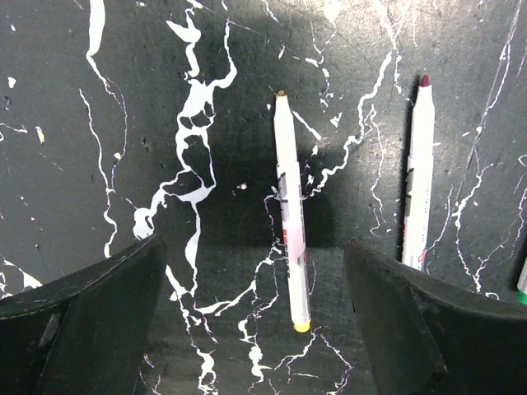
Q1. aligned with the white pen @ <288, 169> within 2cm? (yes/no)
A1. no

Q2. From the jaws, how far left or right is the yellow cap @ <300, 328> in centimeters?
A2. right: 2.6cm

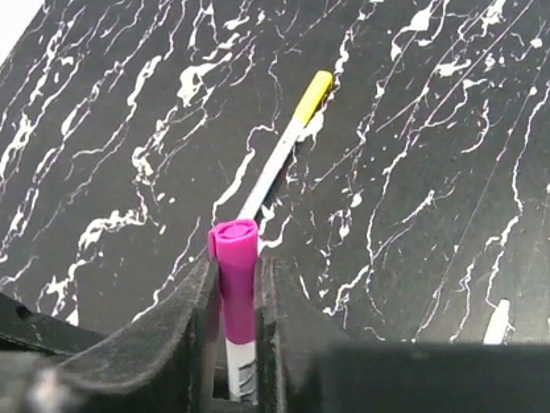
Q3. aligned with the yellow-capped pen @ <323, 79> within 4.6cm? (yes/no)
A3. no

Q4. From the jaws, how far left or right is the purple cap @ <232, 240> in centimeters?
A4. left: 0.1cm

